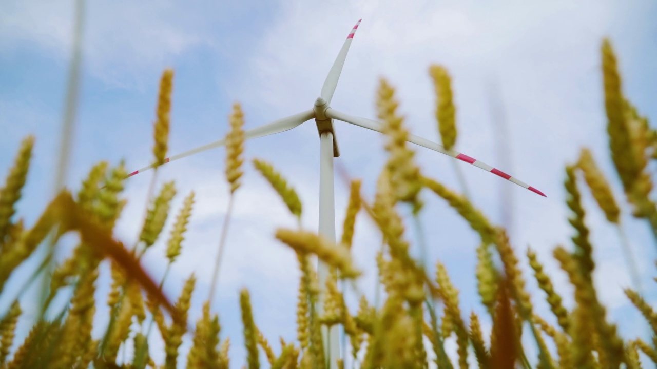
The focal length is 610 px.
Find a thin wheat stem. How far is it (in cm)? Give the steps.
Location: (220, 249)
Endpoints: (210, 303), (231, 194)
Apparent span = √((231 - 210)² + (303 - 194)²) = 111 px
Actual span ≈ 8.9 cm
Depth = focal length · actual span / apparent span = 610 · 8.9 / 111 = 48.9 cm
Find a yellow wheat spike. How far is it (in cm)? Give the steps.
Location: (398, 147)
Endpoints: (382, 78), (416, 210)
Apparent span = √((416 - 382)² + (210 - 78)²) = 136 px
Actual span ≈ 9.5 cm
Depth = focal length · actual span / apparent span = 610 · 9.5 / 136 = 42.6 cm
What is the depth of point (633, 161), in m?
0.42
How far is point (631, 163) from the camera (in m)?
0.42
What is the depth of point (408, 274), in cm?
42.4
